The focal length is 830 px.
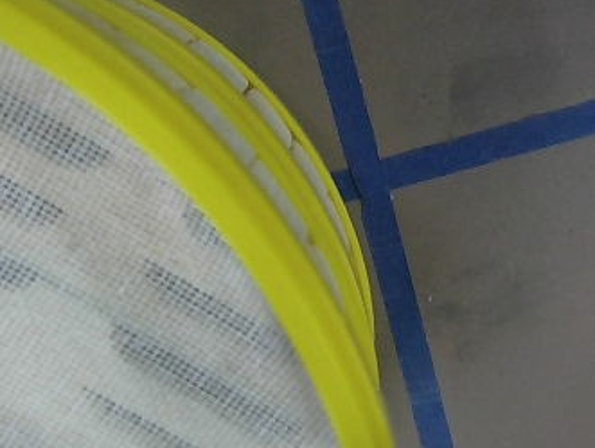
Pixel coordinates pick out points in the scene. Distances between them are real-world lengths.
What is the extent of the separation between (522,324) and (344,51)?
10.1 centimetres

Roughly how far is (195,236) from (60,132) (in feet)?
0.10

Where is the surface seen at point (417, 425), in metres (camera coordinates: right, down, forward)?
(0.039, 0.065, 0.266)

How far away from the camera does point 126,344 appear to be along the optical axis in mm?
162

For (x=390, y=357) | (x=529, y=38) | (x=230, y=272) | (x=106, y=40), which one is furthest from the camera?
(x=390, y=357)

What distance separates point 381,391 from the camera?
0.26 metres

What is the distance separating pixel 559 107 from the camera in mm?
243

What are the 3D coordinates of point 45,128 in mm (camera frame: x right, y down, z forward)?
(-44, -17, 148)

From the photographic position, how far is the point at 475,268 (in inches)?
10.00

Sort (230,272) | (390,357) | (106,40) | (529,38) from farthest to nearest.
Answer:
(390,357) > (529,38) > (230,272) > (106,40)

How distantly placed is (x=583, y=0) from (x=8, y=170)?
0.17 m

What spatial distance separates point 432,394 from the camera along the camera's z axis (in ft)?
0.86

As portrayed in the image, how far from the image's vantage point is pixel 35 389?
0.16 m

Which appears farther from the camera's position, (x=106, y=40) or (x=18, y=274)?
(x=18, y=274)

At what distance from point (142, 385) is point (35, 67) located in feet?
0.21

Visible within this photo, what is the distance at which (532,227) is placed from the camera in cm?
25.1

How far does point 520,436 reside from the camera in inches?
10.49

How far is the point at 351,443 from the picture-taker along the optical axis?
0.13 m

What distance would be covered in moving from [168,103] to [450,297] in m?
0.16

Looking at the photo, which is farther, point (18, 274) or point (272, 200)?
point (18, 274)

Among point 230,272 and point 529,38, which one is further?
point 529,38

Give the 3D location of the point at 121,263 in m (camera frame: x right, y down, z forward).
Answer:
(-0.033, 0.007, 0.156)

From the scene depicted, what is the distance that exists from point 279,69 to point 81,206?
4.07 inches
